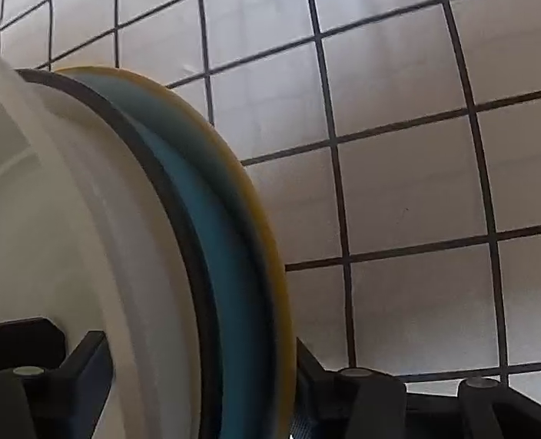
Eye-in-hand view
Can you tell me which is farther away, point <449, 3> or point <249, 143>? -> Point <249, 143>
Depth reading at point <23, 222>? -> 15.0 cm
distance camera point <342, 236> -> 18.7 cm
Tell me how far into the scene point <309, 335> sits, measured from the camera. -> 18.8 cm
Point <482, 165> — depth? -> 16.6 cm
Kindly provide the distance between point <249, 143> and point <309, 335>. -> 7.1 cm
Measure how far point <482, 165> and point <214, 44> are from each other. -> 11.4 cm
